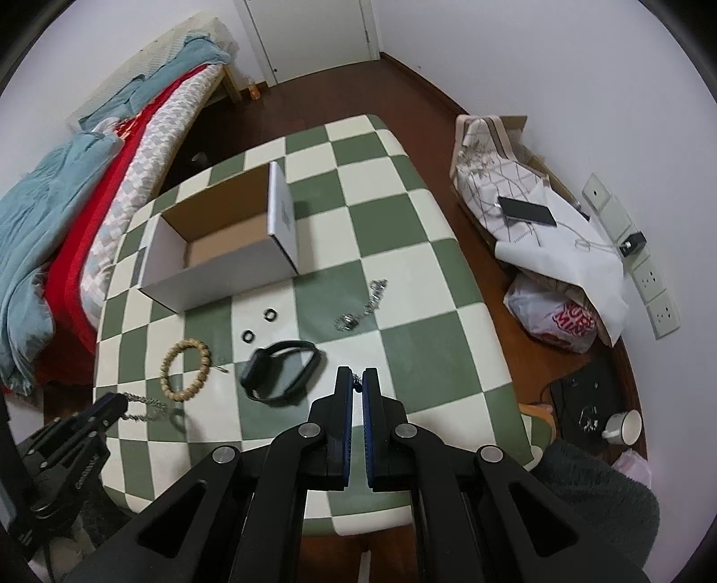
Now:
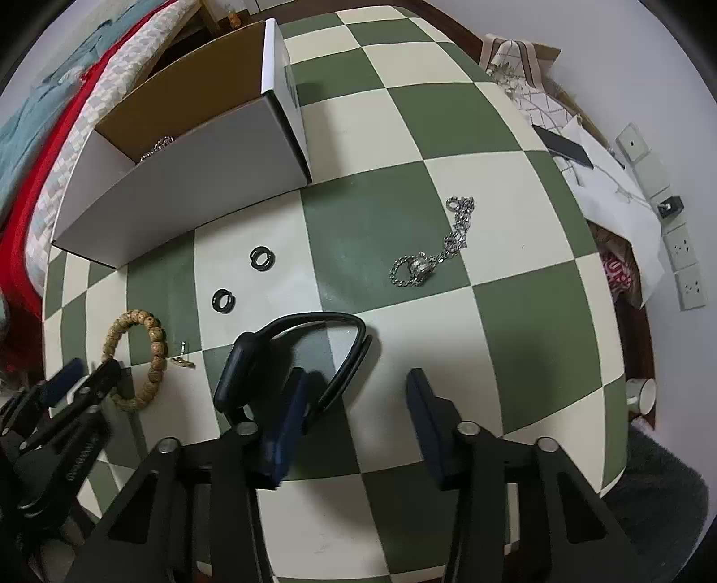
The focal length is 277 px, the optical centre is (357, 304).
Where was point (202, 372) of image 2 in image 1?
[232, 375]
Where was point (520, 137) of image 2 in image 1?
[430, 232]
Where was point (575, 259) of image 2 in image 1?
[456, 309]
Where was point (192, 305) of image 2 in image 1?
[229, 338]
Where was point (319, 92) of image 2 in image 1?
[307, 208]
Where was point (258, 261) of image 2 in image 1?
[268, 316]
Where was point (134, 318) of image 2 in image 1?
[190, 343]
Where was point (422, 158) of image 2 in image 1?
[360, 257]
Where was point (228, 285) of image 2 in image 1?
[251, 328]
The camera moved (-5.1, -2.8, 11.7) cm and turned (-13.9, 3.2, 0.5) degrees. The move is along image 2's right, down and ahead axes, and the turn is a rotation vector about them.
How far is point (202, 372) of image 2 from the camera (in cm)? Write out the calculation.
Match in image 1: (232, 375)
Lens distortion: too large to triangulate
Depth by eye ≈ 13.6 cm
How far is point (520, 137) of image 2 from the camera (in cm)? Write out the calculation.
Match in image 1: (430, 232)
Lens distortion: too large to triangulate
Depth by eye ≈ 14.0 cm
